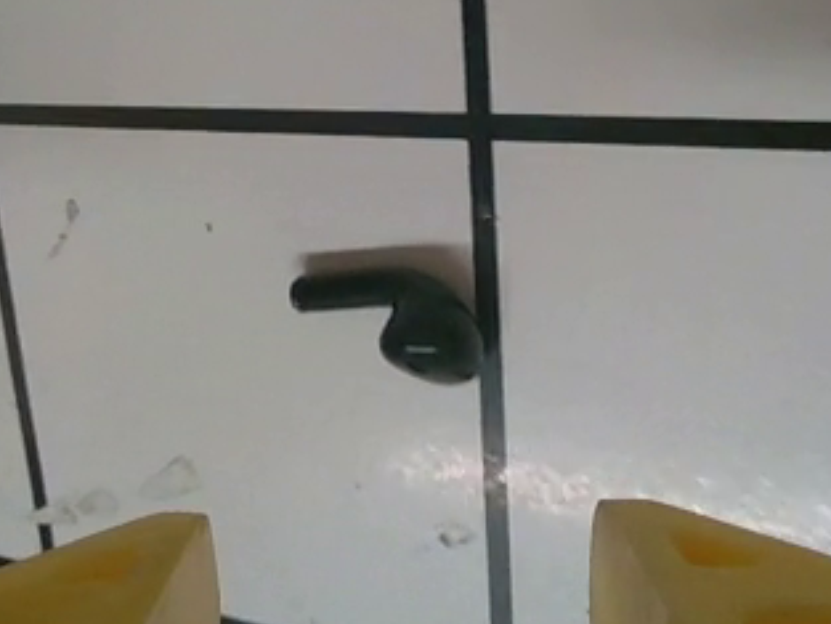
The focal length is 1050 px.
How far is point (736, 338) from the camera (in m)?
0.146
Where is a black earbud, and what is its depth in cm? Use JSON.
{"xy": [434, 338], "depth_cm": 15.8}
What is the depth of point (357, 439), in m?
0.178
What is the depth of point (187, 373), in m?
0.190
